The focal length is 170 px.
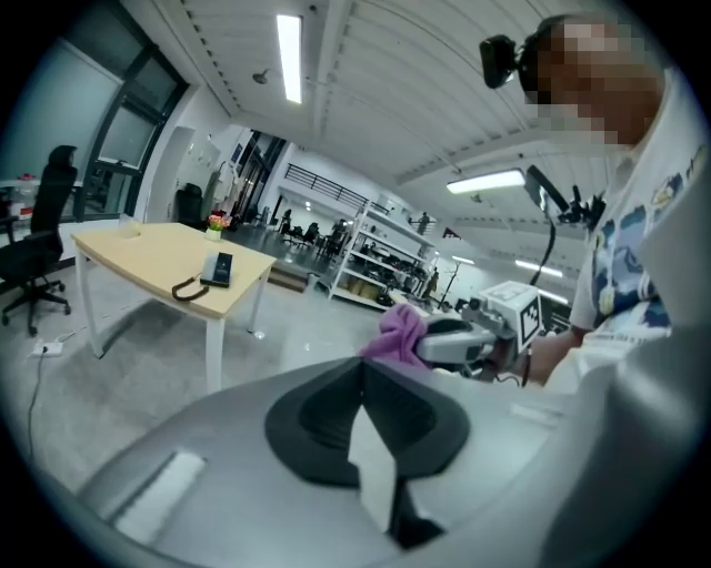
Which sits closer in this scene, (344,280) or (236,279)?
(236,279)

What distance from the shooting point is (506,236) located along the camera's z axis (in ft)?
9.54

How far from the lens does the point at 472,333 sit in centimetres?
18.5

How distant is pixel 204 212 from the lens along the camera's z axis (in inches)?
96.17

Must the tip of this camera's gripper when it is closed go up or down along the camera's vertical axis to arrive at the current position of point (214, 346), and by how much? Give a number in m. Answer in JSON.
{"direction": "down", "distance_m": 0.181}

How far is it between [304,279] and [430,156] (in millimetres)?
2898

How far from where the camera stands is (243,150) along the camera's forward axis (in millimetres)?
2981

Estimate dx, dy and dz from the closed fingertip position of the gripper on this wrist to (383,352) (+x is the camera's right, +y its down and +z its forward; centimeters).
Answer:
(2.4, 2.9, 7.1)

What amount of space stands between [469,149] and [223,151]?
4.22 m

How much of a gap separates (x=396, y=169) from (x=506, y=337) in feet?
11.33

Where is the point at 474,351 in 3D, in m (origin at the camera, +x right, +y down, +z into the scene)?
(0.146, 0.088, 0.172)

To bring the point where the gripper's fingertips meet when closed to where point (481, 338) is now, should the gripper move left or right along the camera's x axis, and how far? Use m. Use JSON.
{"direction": "right", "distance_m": 0.148}

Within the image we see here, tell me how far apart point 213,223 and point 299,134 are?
2765 mm

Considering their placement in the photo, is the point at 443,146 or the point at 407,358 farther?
the point at 443,146

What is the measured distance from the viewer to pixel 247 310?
1646mm

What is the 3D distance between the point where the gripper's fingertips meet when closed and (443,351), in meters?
0.11

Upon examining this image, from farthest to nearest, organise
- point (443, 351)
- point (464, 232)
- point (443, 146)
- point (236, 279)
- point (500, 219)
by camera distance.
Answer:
1. point (464, 232)
2. point (500, 219)
3. point (443, 146)
4. point (236, 279)
5. point (443, 351)

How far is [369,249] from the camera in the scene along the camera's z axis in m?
3.15

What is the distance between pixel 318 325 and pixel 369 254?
5.624 ft

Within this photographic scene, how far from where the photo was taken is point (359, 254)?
2.90 m

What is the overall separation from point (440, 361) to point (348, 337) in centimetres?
197.1

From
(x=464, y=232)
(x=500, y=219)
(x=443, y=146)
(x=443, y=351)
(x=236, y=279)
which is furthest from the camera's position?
(x=464, y=232)

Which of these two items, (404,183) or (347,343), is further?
(404,183)

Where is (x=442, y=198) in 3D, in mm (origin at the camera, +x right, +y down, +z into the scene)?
(1797, -1689, 3043)

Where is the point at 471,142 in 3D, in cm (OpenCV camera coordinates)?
(134.0, -158.9, 138.1)

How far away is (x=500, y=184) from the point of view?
137.9cm

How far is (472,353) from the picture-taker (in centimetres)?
17.2
